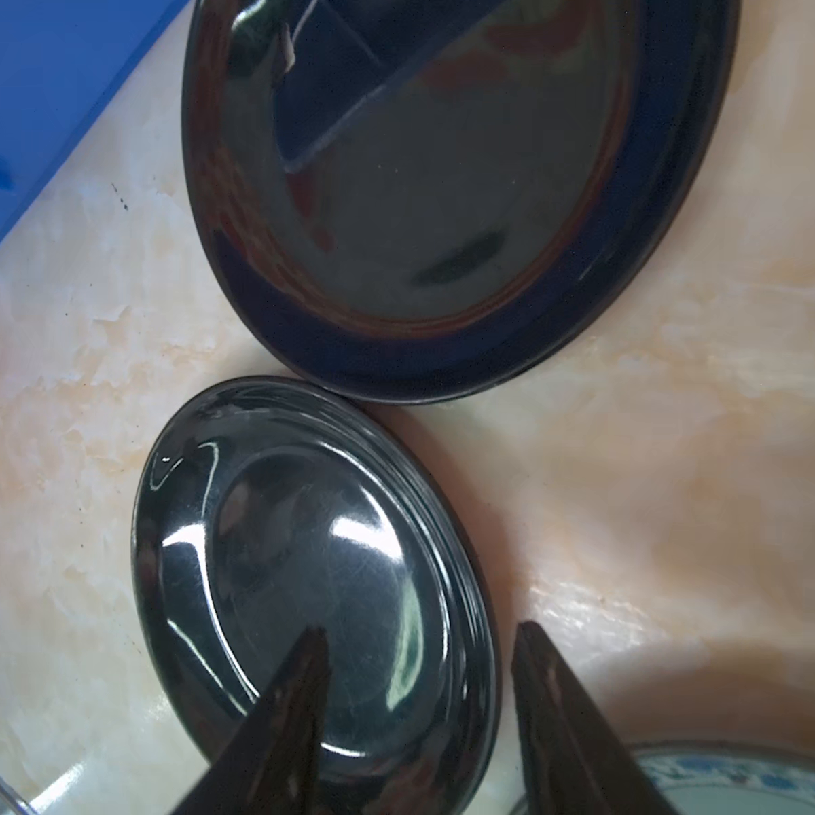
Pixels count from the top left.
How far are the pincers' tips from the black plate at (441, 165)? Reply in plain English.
The black plate at (441, 165) is 4.4 inches away.
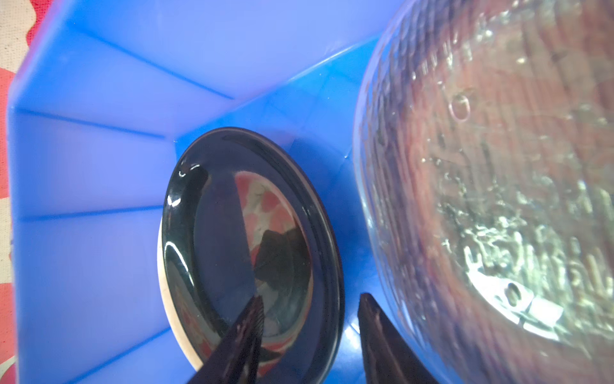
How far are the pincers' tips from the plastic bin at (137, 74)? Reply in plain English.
The plastic bin at (137, 74) is 5.5 inches away.
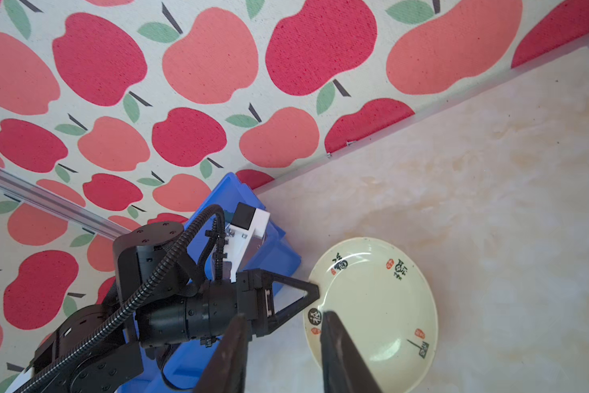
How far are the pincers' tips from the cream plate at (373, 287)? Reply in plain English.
The cream plate at (373, 287) is 10.3 inches away.
